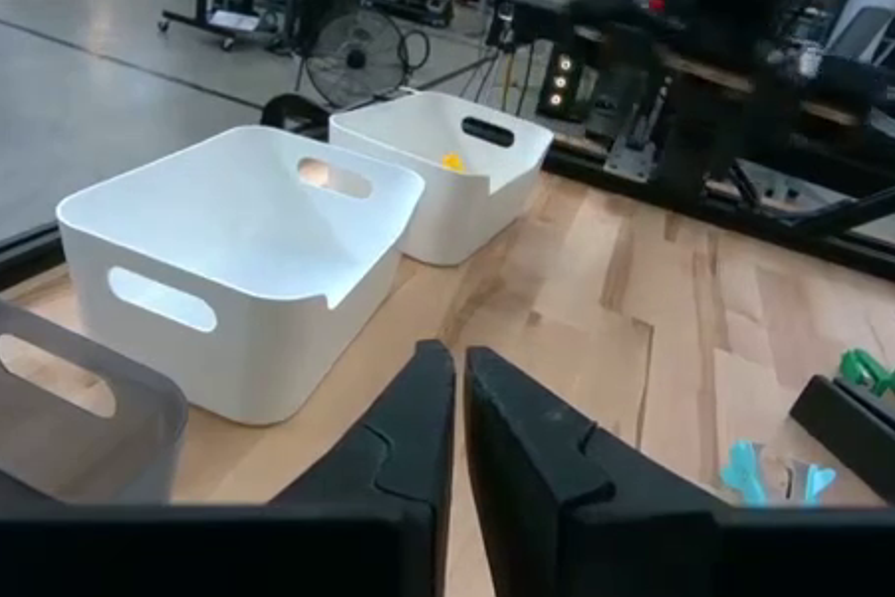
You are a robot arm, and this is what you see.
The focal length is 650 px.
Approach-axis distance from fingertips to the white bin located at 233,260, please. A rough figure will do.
319 mm.
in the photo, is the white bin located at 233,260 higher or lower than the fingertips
Higher.
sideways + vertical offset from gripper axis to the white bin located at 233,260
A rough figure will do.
127 mm left and 96 mm down.
